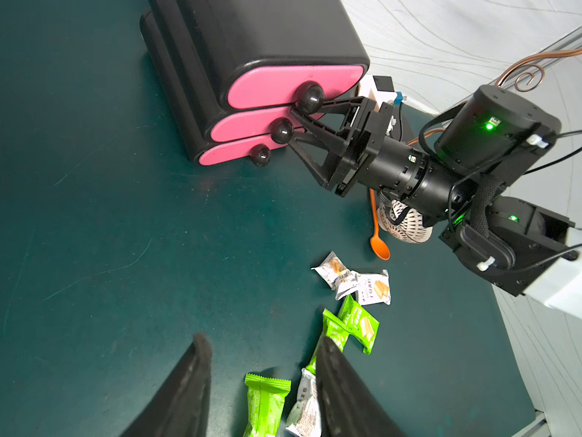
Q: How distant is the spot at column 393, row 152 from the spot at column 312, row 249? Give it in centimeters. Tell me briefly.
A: I get 18.9 cm.
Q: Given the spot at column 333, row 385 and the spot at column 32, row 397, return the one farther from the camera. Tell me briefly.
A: I think the spot at column 32, row 397.
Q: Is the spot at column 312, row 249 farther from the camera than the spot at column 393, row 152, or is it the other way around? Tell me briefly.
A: The farther one is the spot at column 312, row 249.
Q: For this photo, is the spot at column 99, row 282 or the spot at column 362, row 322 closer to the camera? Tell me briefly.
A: the spot at column 99, row 282
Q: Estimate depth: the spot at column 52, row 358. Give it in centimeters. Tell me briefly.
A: Looks like 20.1 cm.
